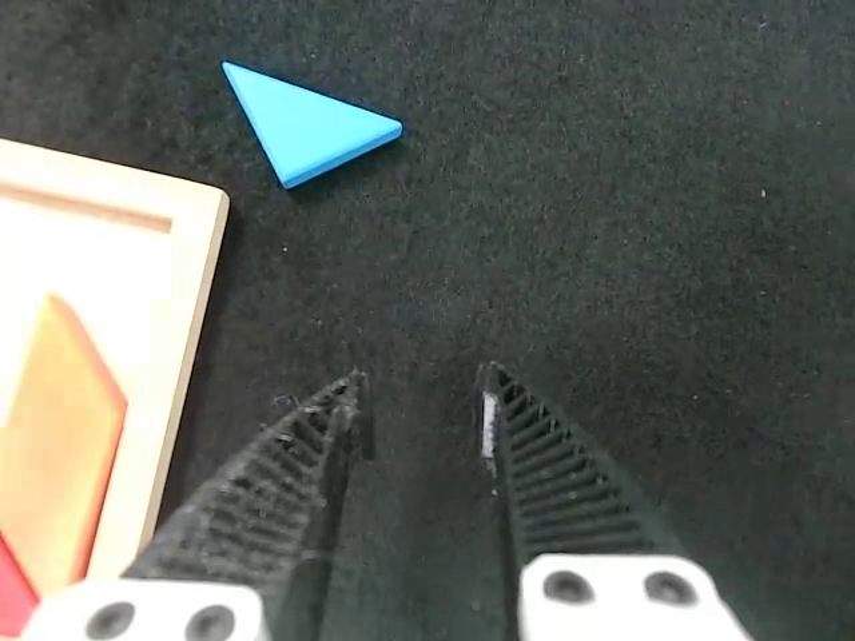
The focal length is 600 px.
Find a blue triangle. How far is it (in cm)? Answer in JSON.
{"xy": [309, 123], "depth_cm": 15.4}
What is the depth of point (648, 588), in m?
0.08
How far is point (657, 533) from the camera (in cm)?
8.6
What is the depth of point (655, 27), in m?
0.17
